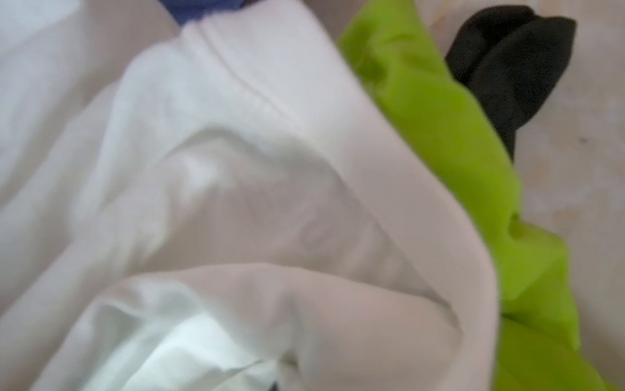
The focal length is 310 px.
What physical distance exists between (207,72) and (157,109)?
17 mm

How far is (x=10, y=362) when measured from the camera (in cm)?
8.1

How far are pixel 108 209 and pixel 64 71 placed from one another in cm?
3.7

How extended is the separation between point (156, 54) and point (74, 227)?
0.148 feet

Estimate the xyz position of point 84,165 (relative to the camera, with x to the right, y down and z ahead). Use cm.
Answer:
(-5.6, -0.7, 9.0)

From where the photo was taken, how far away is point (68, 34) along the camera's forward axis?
0.312 ft

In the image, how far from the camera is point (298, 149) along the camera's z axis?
7.4 cm

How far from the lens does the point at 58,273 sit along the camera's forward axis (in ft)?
0.269

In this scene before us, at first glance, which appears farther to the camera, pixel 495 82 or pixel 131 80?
pixel 495 82

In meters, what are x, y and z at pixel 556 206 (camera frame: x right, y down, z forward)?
(0.104, 0.004, 0.114)

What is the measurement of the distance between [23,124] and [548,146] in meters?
0.175

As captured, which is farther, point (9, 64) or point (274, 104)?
point (9, 64)

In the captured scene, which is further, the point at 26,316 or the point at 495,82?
the point at 495,82

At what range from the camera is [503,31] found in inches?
4.51

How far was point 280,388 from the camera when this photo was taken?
2.68 inches

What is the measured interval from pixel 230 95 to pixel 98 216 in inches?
1.64

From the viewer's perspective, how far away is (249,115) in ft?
0.250

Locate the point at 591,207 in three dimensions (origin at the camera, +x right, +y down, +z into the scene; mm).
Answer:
(115, 4, 107)

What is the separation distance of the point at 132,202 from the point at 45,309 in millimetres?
29

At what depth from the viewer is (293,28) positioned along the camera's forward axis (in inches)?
2.87

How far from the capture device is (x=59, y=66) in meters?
0.094
